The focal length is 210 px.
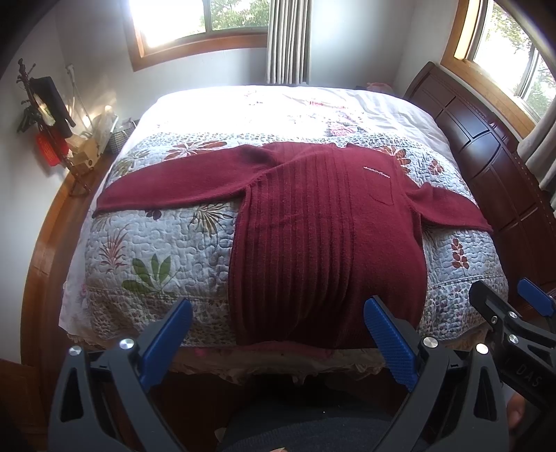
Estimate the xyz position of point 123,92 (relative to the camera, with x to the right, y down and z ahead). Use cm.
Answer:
(-171.0, -158.8, 147.1)

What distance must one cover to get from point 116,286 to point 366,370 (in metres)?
0.825

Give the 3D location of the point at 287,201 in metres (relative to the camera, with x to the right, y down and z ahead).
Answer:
(0.020, -0.071, 0.440)

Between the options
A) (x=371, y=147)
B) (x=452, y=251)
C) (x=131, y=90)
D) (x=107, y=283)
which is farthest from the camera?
(x=131, y=90)

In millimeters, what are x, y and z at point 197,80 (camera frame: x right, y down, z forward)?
(-803, -1560, 1608)

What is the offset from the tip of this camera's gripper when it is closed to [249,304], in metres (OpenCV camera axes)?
(-0.053, 0.095, 0.259)

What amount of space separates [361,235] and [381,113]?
106.1cm

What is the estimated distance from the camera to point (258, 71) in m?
1.614

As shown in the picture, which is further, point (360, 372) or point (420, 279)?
point (360, 372)

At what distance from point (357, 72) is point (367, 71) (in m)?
0.127

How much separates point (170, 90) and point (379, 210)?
2.306 m

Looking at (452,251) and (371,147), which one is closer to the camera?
(452,251)

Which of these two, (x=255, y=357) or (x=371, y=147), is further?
(x=371, y=147)

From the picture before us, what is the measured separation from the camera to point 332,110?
1049mm

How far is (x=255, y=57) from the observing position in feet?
4.861

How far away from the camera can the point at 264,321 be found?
40.1 cm

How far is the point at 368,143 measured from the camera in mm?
648

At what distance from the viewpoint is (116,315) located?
0.385 m

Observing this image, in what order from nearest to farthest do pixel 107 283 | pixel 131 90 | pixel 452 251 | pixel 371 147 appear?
pixel 107 283 < pixel 452 251 < pixel 371 147 < pixel 131 90

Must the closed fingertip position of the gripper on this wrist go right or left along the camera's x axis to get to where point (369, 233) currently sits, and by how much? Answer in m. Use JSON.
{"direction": "right", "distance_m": 0.199}

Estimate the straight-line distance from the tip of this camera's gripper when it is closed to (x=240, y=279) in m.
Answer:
0.273

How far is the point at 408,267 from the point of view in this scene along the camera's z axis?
0.418 meters

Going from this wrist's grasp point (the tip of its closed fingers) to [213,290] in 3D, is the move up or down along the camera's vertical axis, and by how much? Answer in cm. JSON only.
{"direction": "down", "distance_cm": 7.5}

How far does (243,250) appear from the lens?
0.406m

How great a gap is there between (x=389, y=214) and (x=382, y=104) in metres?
1.055

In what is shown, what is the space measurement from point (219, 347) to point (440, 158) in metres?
0.986

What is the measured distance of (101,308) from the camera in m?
0.377
